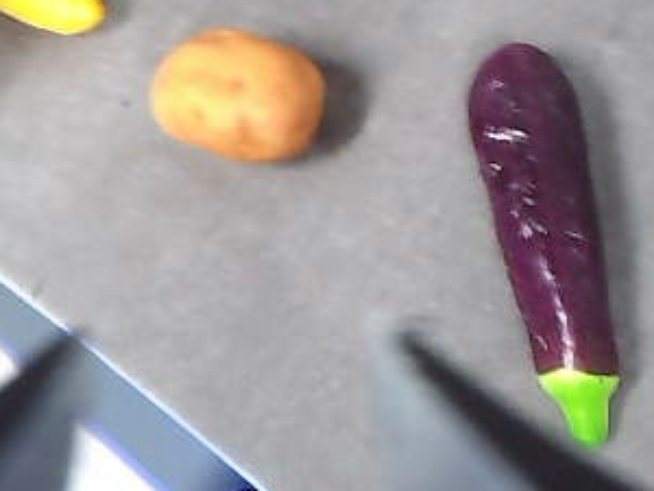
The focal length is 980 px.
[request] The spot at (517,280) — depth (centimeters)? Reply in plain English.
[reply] From where the picture was taken, the spot at (517,280) is about 40.8 centimeters away.
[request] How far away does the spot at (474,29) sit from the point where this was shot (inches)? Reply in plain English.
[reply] Seen from the camera, the spot at (474,29) lies at a depth of 18.9 inches.
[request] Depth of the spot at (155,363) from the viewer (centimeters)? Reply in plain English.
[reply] The distance between the lens and the spot at (155,363) is 48.2 centimeters.
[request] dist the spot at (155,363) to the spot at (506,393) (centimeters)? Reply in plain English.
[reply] A string stretched from the spot at (155,363) to the spot at (506,393) would measure 16.8 centimeters.
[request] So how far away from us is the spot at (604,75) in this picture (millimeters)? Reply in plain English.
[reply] The spot at (604,75) appears at a camera distance of 450 millimeters.
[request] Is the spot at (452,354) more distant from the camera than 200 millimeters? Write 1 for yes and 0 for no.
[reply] 1
